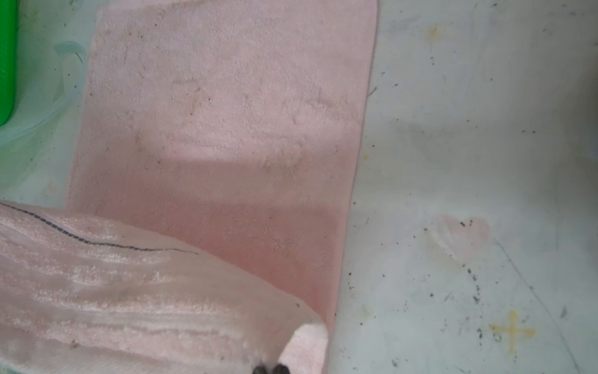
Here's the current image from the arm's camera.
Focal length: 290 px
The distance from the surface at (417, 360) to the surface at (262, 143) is 20.2 centimeters.
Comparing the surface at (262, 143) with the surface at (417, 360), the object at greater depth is the surface at (262, 143).
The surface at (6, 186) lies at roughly 32.5 centimeters from the camera.
